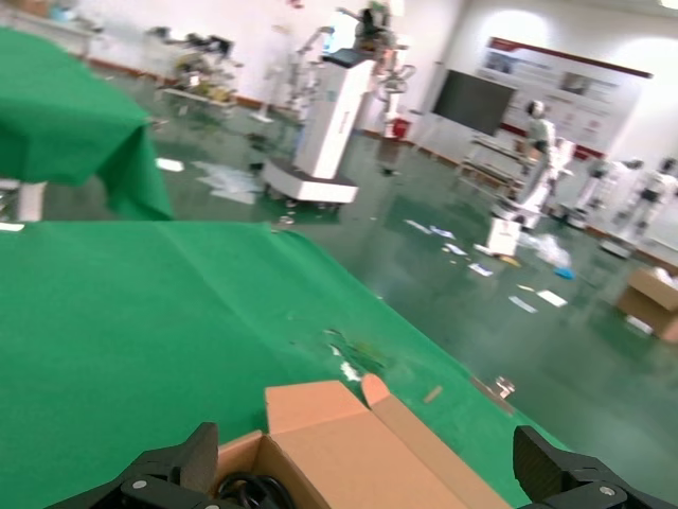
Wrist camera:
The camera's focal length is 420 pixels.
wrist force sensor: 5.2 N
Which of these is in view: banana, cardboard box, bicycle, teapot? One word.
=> box
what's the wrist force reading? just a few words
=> 5.2 N
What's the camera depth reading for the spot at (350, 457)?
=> Approx. 0.38 meters
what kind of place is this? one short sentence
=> It's an indoor robotics lab or workshop with several robots standing around.
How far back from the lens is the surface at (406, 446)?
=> Approx. 0.46 meters
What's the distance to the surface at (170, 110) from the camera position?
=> Approx. 4.51 meters
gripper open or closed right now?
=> Open, jaws wide apart
